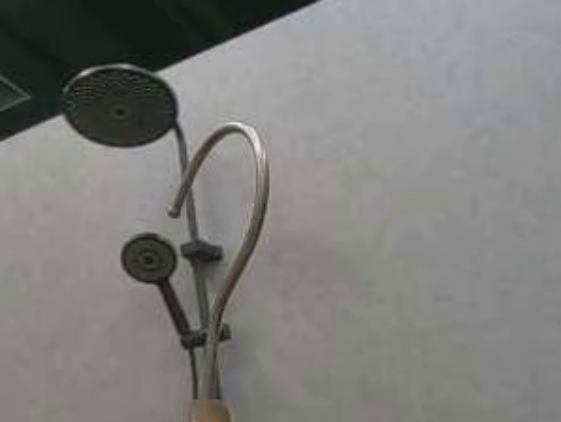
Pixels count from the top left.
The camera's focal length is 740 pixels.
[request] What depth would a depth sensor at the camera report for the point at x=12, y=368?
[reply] Close to 175 cm.
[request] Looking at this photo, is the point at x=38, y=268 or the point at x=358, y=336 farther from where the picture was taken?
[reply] The point at x=38, y=268 is the farther one.
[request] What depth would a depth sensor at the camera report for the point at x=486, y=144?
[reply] Somewhere near 150 cm.
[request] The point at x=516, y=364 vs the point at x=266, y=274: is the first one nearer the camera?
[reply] yes
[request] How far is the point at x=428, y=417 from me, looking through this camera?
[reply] Roughly 138 cm from the viewpoint.
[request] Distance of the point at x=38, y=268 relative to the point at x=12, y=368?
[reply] Approximately 26 cm.
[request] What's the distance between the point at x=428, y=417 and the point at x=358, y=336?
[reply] Around 20 cm, point to point.
